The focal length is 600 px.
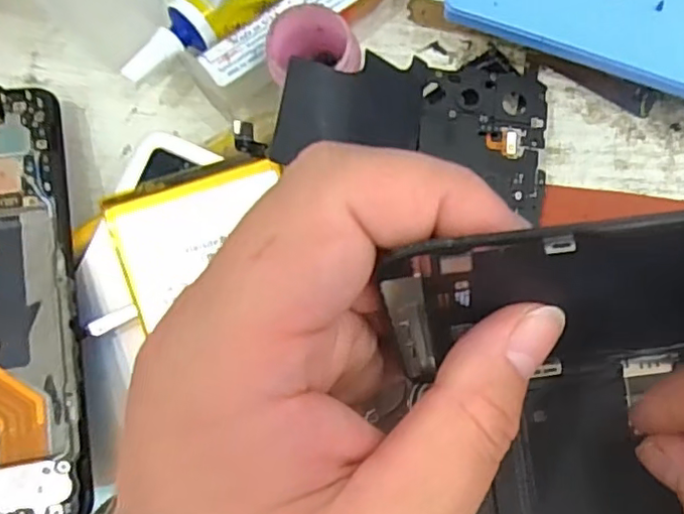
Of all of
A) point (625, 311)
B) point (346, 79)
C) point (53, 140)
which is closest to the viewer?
point (625, 311)

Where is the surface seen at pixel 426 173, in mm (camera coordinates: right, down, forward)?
(16, -15, 112)

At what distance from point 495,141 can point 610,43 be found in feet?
0.176

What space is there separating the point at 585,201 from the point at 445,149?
0.186 feet

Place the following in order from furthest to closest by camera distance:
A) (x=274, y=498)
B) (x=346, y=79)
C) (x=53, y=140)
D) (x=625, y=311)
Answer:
(x=53, y=140)
(x=346, y=79)
(x=625, y=311)
(x=274, y=498)

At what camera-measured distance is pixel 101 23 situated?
9.64 inches

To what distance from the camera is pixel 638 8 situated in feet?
0.707

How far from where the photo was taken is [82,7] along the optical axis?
0.782 feet

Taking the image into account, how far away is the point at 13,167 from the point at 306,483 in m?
0.175

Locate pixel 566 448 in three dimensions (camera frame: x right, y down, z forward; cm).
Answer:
(6.6, 5.6, 16.1)

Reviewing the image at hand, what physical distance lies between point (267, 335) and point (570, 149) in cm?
16.9

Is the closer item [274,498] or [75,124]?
[274,498]

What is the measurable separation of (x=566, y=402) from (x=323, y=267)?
0.320ft

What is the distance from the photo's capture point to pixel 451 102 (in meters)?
0.233

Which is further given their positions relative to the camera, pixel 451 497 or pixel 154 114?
pixel 154 114

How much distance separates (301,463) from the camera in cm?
11.1

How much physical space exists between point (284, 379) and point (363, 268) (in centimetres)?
2.5

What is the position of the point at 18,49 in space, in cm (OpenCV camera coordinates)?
(-11.5, -7.4, 27.1)

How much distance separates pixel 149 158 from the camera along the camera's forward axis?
23.2cm

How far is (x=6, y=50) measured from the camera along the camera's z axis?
27.2 centimetres

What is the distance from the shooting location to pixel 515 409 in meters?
0.126

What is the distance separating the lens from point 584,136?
23.1 cm

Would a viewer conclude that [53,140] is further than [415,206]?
Yes
